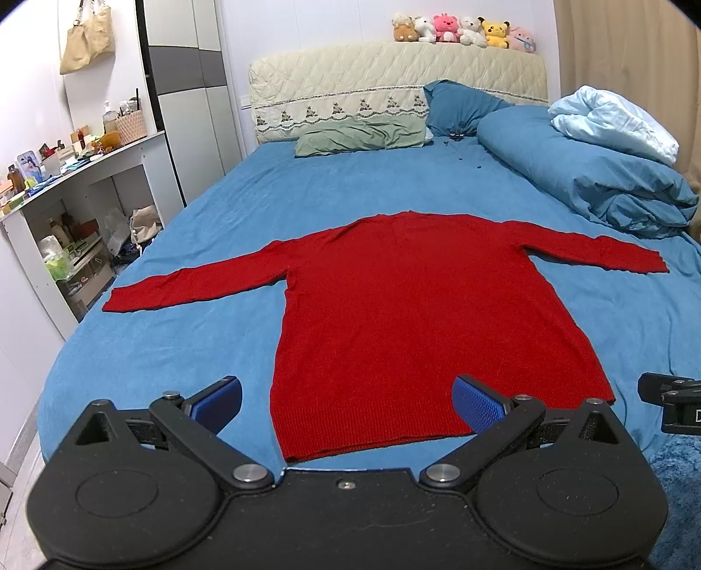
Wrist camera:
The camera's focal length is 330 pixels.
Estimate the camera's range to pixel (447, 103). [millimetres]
1539 millimetres
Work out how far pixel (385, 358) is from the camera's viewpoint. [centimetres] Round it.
42 centimetres
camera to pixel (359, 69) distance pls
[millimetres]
1593 millimetres
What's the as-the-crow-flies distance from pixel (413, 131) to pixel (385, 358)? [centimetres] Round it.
140 centimetres
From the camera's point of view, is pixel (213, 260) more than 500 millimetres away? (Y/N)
Y
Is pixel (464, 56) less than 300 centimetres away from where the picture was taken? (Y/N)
Y
